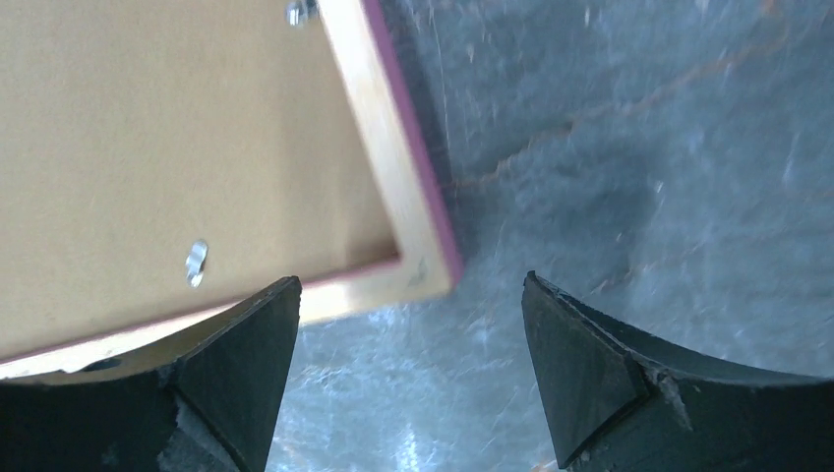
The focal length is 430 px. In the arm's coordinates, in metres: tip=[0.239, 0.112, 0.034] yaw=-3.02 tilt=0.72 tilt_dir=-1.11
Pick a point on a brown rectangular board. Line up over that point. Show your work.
Brown rectangular board: at (209, 123)
Where the gripper would land: (421, 273)
Error right in the image ≈ -0.101 m
Error up in the image ≈ 0.058 m
Image right, in the arm's axes = (cos(yaw), sin(yaw)) = (cos(-3.02), sin(-3.02)) = (-0.993, -0.121)
Image up, in the arm's axes = (-sin(yaw), cos(yaw)) = (0.121, -0.993)
Move = error right * image right + error up * image up = -0.101 * (-0.993, -0.121) + 0.058 * (0.121, -0.993) = (0.107, -0.045) m
Goal = tip + move = (0.239, 0.112) + (0.107, -0.045) = (0.346, 0.067) m
Distance to move = sqrt(0.107^2 + (-0.045)^2) = 0.116 m
Lined up before the move (within 0.02 m)? 0.116 >= 0.02, so no
